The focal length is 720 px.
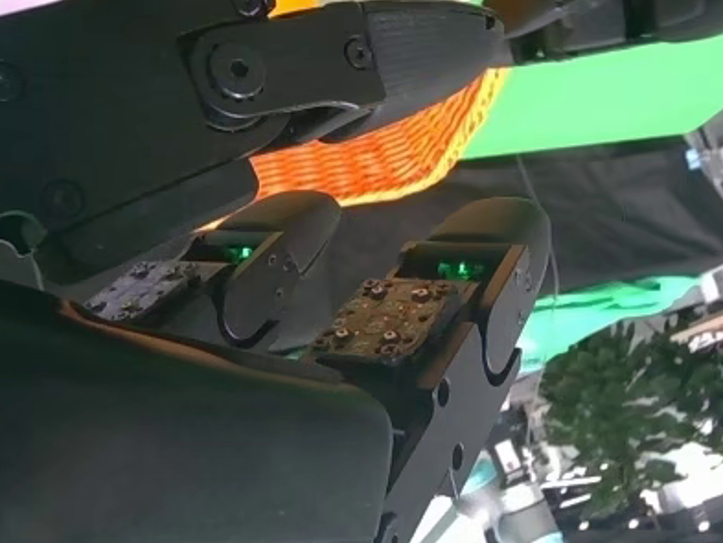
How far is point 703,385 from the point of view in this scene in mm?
3981

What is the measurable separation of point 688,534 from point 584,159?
531.7 centimetres

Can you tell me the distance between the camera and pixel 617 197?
1093mm

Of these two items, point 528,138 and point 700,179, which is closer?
point 528,138

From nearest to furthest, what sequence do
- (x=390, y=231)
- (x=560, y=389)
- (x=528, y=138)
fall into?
(x=528, y=138) → (x=390, y=231) → (x=560, y=389)

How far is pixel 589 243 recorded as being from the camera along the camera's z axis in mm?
1066

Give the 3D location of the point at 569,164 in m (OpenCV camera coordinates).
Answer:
(0.324, -0.166, 1.095)

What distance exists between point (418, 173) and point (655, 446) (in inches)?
153.77

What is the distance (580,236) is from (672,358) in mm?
3320

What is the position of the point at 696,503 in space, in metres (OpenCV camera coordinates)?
(2.550, 1.767, 5.353)

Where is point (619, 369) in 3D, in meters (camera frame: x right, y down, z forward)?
(1.451, 0.549, 3.977)

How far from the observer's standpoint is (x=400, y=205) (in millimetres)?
1022

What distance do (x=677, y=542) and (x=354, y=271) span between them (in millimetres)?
5462

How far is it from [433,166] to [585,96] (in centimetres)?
23.0

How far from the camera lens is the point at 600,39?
27.8 cm

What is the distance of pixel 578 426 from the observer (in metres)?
3.938

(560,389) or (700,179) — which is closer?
(700,179)

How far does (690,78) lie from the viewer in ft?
2.226

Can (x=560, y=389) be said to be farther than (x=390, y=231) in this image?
Yes

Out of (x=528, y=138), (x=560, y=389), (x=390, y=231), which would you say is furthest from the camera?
(x=560, y=389)

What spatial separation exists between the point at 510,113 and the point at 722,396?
3.945 metres

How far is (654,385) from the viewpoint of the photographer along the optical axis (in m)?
3.959

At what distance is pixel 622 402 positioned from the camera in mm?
3957
